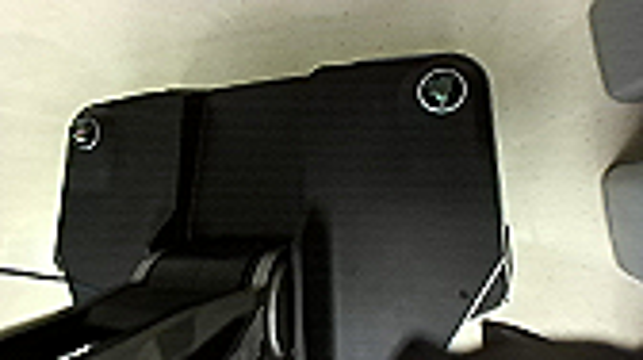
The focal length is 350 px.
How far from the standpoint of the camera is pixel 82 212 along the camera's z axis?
1.783 ft

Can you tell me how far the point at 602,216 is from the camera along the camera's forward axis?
59.4cm

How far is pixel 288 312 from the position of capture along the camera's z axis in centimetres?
36.2

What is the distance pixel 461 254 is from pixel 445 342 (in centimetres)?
9.6

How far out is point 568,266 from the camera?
0.599 meters

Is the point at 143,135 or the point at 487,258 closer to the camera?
the point at 487,258

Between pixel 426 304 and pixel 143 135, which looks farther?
pixel 143 135

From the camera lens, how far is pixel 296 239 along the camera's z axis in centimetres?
40.2

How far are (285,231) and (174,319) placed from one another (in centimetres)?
22.3

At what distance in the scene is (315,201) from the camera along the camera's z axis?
428 mm

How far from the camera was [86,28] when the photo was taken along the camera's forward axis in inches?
36.54

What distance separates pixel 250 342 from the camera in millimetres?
312

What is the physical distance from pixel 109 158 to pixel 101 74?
19.78 inches

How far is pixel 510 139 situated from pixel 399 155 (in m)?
0.346

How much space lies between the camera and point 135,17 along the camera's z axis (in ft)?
2.911

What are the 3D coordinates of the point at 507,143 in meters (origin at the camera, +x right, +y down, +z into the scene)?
(0.347, -0.068, 0.643)

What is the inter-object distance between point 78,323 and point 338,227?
0.865ft

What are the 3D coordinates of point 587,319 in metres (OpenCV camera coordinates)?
(0.451, 0.237, 0.583)

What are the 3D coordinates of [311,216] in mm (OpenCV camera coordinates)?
(-11, 45, 426)

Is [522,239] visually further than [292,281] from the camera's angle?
Yes

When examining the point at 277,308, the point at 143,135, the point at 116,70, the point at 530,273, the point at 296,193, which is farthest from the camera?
the point at 116,70

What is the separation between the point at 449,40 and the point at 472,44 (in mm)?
44

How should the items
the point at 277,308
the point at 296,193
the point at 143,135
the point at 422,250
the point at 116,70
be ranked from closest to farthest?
1. the point at 277,308
2. the point at 422,250
3. the point at 296,193
4. the point at 143,135
5. the point at 116,70
